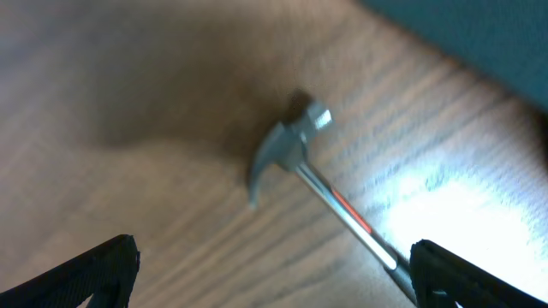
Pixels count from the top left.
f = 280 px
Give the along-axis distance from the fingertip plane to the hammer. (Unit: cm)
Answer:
7.2 cm
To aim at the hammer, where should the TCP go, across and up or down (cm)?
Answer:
0.5 cm right, then 0.5 cm up
